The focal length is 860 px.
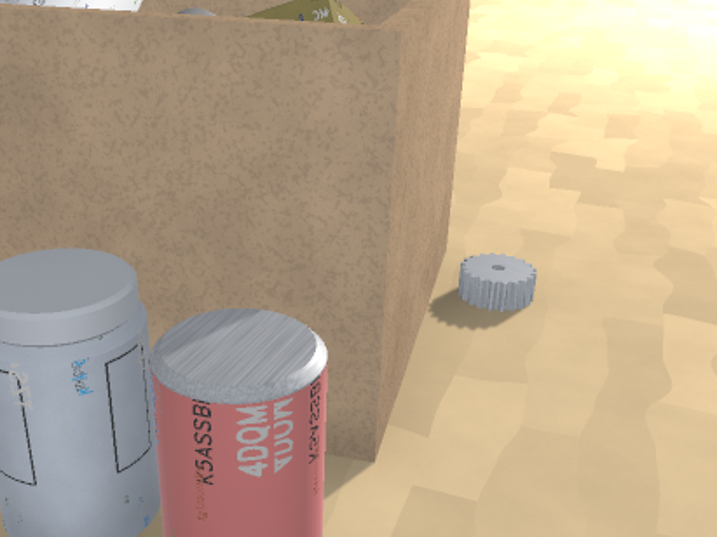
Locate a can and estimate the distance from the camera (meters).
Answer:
(241, 469), 0.298 meters

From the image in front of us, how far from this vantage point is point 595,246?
0.738m

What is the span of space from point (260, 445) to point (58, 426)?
0.097 metres

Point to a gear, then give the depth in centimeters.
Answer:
(496, 281), 61.2 centimeters

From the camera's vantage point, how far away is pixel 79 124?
40.9 centimetres

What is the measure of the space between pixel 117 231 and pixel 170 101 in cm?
7.5

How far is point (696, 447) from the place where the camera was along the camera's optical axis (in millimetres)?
478

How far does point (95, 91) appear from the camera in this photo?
1.314ft

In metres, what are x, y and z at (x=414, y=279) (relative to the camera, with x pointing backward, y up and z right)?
(-0.521, -0.007, 0.033)

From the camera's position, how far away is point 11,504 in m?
0.362

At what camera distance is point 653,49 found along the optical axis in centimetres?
160.0

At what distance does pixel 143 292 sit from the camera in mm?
440

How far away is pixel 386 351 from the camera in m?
0.440

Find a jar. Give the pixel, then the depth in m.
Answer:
[67, 400], 0.335 m

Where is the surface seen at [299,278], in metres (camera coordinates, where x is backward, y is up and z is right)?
(-0.417, -0.005, -0.029)
